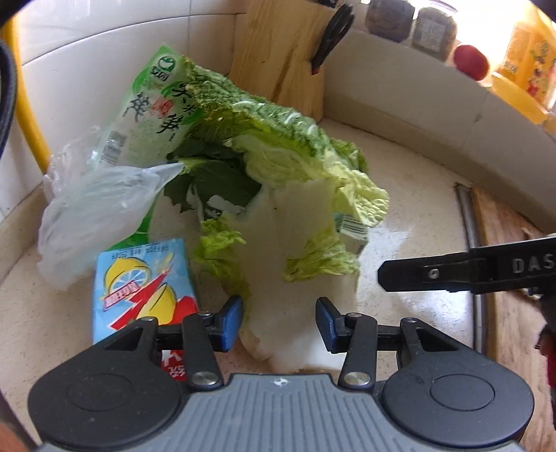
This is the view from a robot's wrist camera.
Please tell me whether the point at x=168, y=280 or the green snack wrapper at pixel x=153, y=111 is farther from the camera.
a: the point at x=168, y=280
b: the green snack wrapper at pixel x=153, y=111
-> b
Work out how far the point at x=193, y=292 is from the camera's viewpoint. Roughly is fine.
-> 6 inches
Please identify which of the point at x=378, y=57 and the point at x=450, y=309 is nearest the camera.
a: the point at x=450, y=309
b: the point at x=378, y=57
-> a
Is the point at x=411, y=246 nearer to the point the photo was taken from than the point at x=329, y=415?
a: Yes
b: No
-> b
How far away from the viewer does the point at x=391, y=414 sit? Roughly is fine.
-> 2 inches
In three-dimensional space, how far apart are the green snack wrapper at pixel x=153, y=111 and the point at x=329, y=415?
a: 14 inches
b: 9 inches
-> b
